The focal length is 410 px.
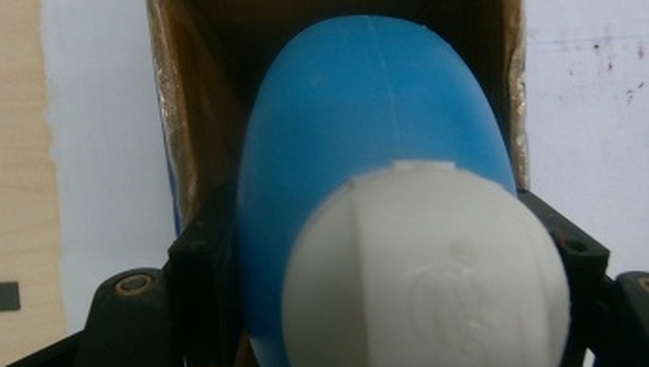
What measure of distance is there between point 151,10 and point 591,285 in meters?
0.118

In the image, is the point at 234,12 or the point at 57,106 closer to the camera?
the point at 234,12

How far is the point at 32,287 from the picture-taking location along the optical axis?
0.292 meters

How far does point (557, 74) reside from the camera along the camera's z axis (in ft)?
0.904

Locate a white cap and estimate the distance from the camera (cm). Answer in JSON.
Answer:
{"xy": [427, 283], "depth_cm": 5.3}

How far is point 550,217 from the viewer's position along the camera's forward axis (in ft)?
0.285

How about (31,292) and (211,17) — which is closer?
(211,17)

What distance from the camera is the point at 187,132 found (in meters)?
0.114

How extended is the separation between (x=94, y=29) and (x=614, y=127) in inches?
14.23

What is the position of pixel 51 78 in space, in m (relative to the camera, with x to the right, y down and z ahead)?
(-0.185, -0.072, 0.276)

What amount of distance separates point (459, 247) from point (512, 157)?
0.061m

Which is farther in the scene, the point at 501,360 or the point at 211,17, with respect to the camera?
the point at 211,17

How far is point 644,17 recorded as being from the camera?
0.903 feet

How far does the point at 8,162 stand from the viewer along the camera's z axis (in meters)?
0.286

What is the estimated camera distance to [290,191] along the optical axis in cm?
7.2

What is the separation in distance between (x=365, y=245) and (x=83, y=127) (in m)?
0.282

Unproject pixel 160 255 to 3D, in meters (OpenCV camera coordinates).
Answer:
(-0.113, 0.049, 0.283)

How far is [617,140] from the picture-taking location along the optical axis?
280mm
